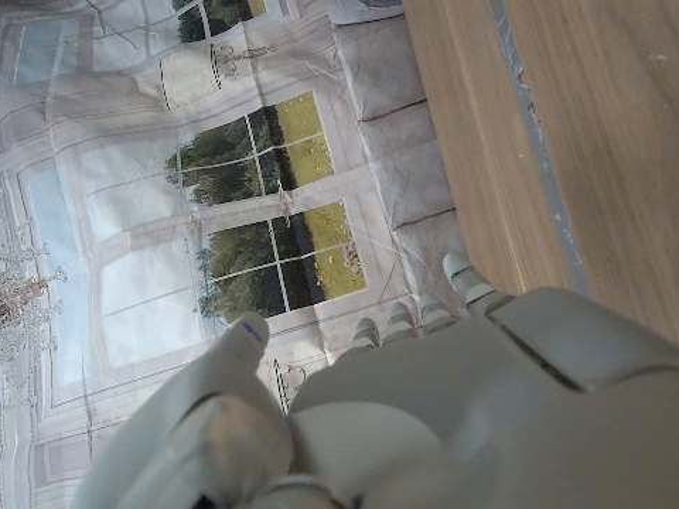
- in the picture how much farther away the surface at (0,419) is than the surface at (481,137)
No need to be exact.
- 22 centimetres.
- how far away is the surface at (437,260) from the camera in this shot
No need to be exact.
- 49 centimetres.
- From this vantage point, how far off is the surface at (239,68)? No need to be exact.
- 60 centimetres.
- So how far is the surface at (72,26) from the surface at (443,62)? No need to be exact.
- 77 centimetres.
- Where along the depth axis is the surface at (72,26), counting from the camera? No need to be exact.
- 69 centimetres.
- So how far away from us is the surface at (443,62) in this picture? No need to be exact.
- 41 centimetres.
